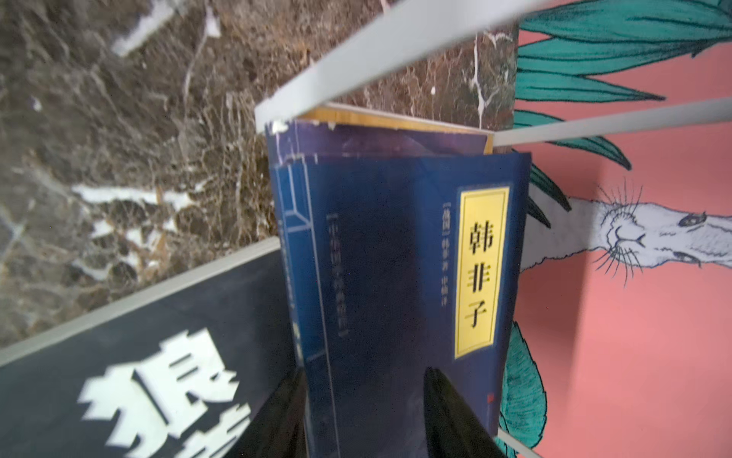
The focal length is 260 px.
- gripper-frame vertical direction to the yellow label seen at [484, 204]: Up
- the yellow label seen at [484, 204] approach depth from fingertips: 6.6 cm
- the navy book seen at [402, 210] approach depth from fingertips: 4.5 cm
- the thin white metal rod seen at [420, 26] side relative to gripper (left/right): Right
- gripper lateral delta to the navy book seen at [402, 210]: Right: 2.0 cm
